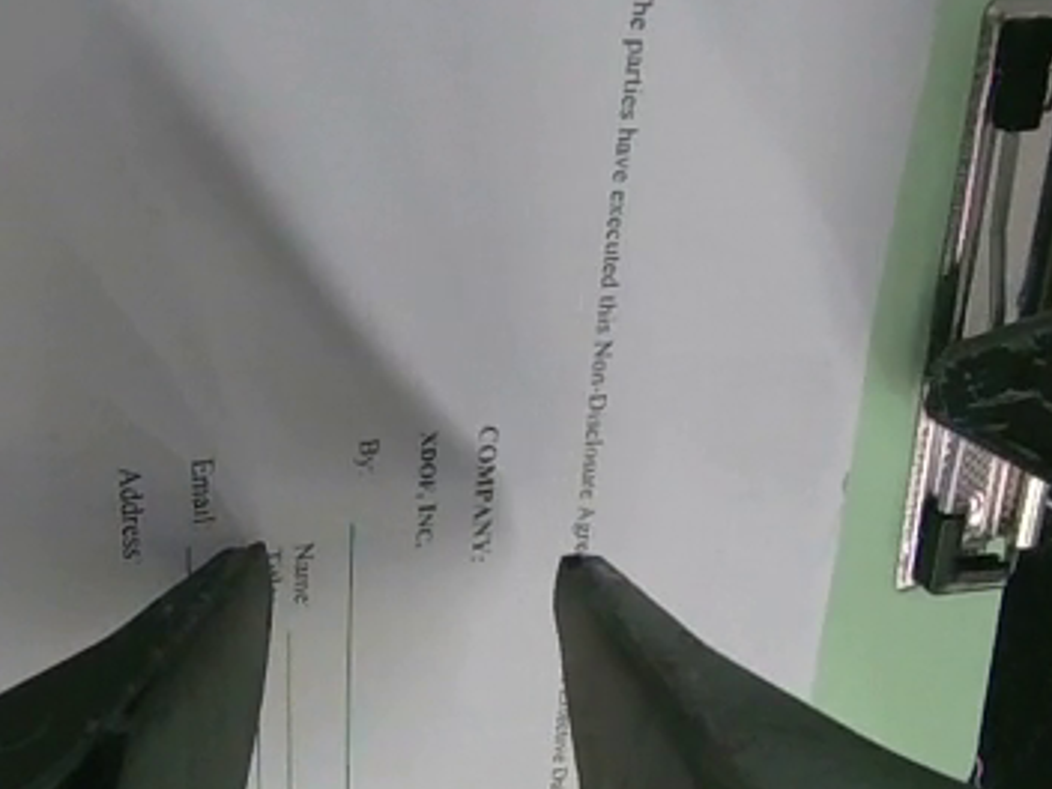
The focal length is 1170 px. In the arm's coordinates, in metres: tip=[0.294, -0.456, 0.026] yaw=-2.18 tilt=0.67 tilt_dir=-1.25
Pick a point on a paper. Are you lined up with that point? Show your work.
Paper: pixel (354, 150)
Going straight down, the gripper lands at: (371, 547)
Gap right in the picture ≈ -0.003 m
Gap up in the picture ≈ 0.053 m
Picture right, in the arm's axes = (cos(yaw), sin(yaw)) = (cos(-2.18), sin(-2.18)) = (-0.572, -0.820)
Picture up, in the arm's axes = (-sin(yaw), cos(yaw)) = (0.820, -0.572)
Move = gap right · picture right + gap up · picture up = -0.003 · (-0.572, -0.820) + 0.053 · (0.820, -0.572) = (0.045, -0.028) m
Goal = tip + move = (0.294, -0.456) + (0.045, -0.028) = (0.339, -0.484) m
Distance to move = √(0.045² + (-0.028)²) = 0.053 m
Lined up (within 0.02 m)? 0.053 ≥ 0.02, so no
